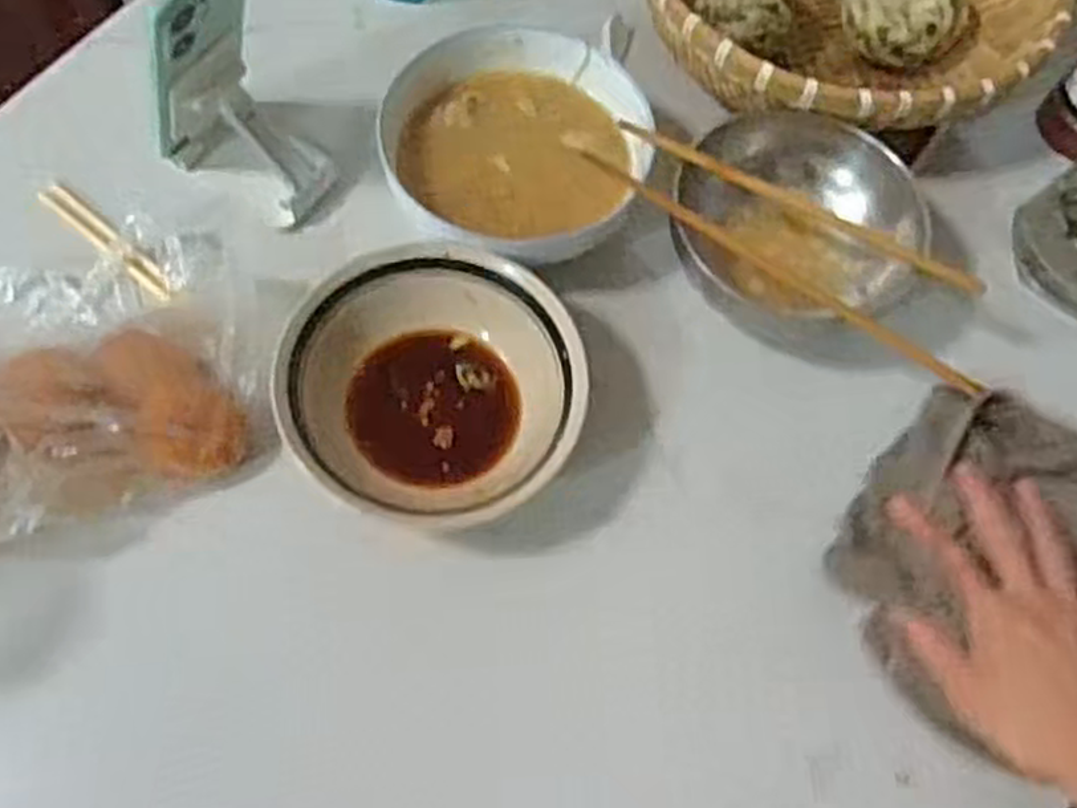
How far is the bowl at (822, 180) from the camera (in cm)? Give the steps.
Endpoints: (674, 239), (932, 239)
Real size ≈ 16.1 cm
Size in the image = 932 - 674 = 258 px
Focal length ≈ 960 px
Depth = focal length * real size / size in the image = 960 * 16.1 / 258 = 59.9 cm
